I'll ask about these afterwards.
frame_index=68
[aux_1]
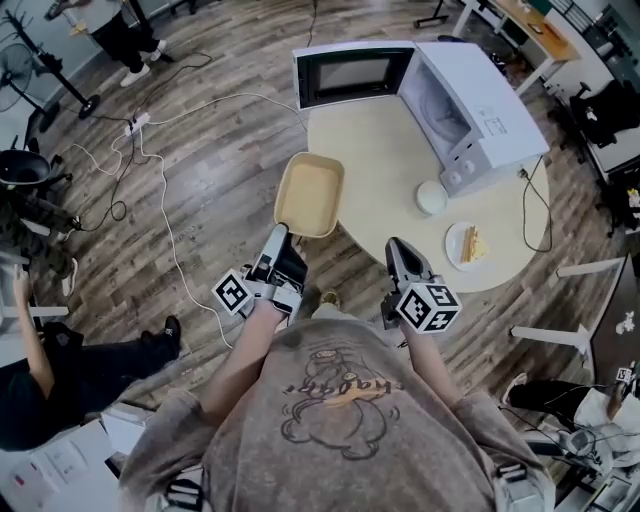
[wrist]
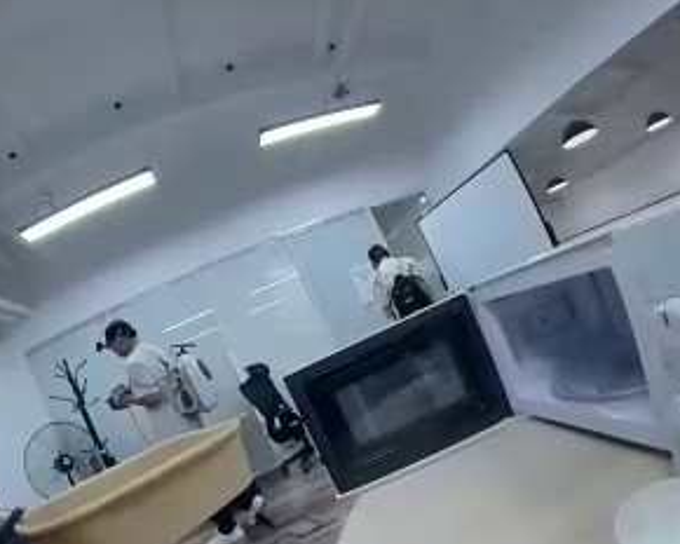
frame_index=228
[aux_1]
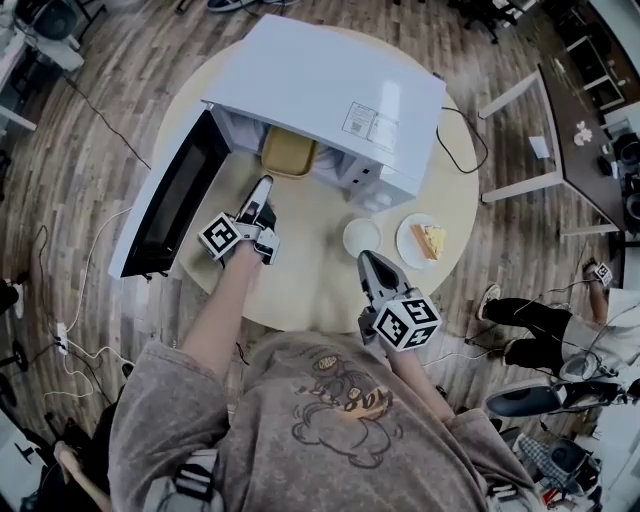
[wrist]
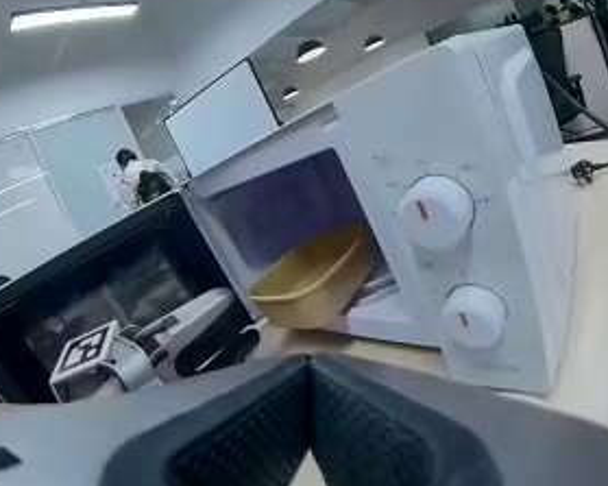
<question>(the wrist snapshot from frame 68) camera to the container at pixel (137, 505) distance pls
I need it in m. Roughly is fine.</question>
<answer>0.16 m</answer>
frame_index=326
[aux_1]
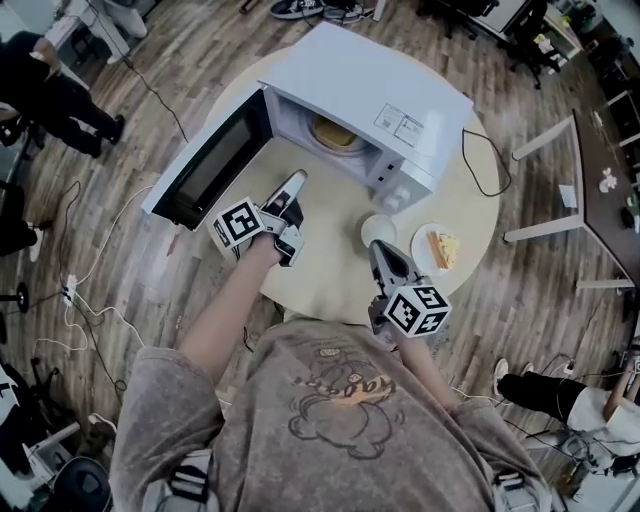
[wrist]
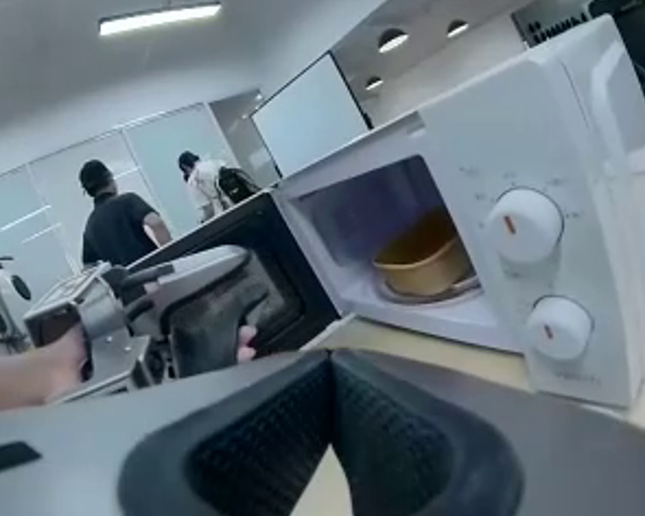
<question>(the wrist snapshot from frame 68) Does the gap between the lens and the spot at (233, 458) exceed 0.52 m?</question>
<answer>no</answer>
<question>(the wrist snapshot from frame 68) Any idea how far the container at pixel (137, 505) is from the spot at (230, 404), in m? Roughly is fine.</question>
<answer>3.67 m</answer>
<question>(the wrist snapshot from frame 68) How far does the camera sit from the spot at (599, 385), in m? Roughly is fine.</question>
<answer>0.42 m</answer>
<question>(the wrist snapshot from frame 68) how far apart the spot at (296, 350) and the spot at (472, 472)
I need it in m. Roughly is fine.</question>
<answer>3.45 m</answer>
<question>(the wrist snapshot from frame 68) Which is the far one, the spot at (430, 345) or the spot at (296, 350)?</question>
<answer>the spot at (296, 350)</answer>
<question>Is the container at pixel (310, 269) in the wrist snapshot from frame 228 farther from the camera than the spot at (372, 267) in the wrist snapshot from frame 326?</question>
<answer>no</answer>
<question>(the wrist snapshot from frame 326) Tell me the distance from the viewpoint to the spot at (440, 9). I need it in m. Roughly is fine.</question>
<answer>3.03 m</answer>
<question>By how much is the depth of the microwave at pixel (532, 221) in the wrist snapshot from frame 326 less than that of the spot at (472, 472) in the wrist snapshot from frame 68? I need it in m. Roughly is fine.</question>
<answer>0.31 m</answer>
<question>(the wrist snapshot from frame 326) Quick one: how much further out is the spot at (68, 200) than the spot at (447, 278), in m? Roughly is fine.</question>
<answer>2.57 m</answer>
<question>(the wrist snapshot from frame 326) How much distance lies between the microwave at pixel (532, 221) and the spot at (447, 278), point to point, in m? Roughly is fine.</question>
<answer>0.23 m</answer>
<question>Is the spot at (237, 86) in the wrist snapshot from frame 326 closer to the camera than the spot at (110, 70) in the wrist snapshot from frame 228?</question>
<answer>no</answer>
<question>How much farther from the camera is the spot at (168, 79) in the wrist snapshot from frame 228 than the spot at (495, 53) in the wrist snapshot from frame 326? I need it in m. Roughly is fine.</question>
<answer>0.84 m</answer>
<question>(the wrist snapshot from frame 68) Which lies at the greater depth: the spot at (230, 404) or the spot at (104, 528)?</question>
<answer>the spot at (230, 404)</answer>
